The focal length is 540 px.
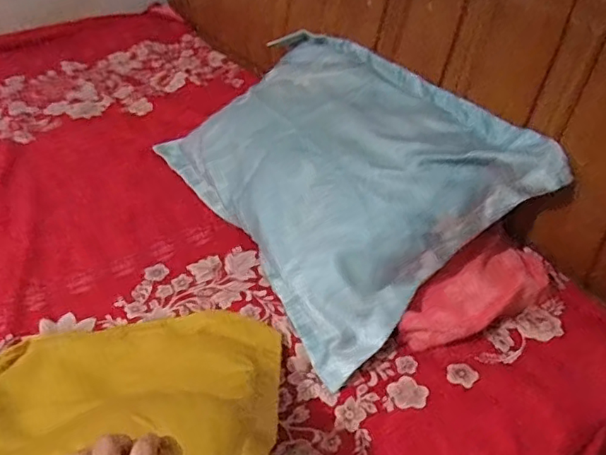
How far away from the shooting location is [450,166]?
0.81 meters

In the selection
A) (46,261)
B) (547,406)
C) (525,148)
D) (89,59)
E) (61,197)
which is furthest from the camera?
(89,59)

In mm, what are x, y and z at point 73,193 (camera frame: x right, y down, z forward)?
(-462, -69, 1100)

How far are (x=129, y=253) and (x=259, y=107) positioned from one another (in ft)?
1.22

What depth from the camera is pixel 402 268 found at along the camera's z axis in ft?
2.66

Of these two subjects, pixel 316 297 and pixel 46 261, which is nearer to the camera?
pixel 316 297

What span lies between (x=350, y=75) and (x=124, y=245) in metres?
0.53

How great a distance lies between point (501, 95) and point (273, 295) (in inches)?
19.33

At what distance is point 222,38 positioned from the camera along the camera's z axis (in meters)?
1.57

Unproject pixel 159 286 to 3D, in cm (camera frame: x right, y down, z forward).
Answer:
(-24.0, 9.9, 91.5)

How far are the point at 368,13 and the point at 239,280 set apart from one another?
0.59 m

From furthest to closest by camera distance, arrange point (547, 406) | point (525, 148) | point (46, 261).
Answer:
point (46, 261) > point (525, 148) > point (547, 406)

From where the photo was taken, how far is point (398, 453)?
0.68 metres

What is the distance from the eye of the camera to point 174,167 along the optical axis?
119.1 centimetres

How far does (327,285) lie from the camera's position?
811 millimetres

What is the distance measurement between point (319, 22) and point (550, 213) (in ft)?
2.14

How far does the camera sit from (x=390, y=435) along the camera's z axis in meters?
0.70

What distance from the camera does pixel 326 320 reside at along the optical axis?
793 mm

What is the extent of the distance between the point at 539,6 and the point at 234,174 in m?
0.56

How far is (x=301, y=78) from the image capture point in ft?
3.48

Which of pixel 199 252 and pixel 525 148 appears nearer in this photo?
pixel 525 148

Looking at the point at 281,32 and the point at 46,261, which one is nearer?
the point at 46,261

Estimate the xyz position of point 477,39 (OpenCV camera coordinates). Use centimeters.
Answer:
(28.8, -30.9, 89.3)
